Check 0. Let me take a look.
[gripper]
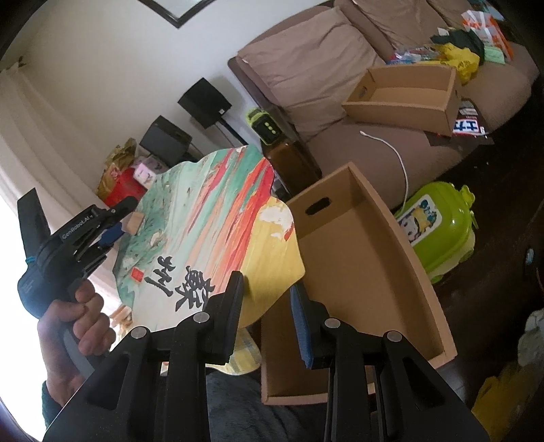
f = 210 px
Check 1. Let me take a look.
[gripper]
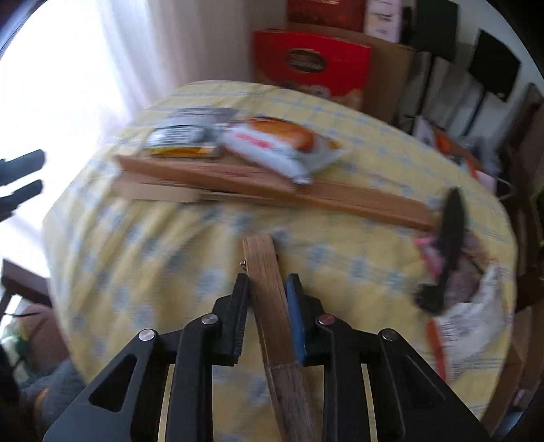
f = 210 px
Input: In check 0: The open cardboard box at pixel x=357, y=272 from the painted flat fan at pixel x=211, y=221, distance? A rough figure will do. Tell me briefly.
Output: I'd say 30 cm.
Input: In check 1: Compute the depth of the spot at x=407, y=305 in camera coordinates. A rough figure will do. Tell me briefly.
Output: Looks like 11 cm.
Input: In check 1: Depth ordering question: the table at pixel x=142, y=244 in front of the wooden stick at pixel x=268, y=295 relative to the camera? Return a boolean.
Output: False
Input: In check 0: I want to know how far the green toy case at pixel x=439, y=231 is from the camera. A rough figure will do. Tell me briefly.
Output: It's 36 cm away.
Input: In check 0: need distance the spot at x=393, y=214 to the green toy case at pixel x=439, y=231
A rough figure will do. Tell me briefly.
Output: roughly 17 cm
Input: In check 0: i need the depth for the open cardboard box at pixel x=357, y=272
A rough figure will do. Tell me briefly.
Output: That's 36 cm.
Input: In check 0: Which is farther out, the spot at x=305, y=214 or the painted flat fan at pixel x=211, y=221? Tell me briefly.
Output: The spot at x=305, y=214.
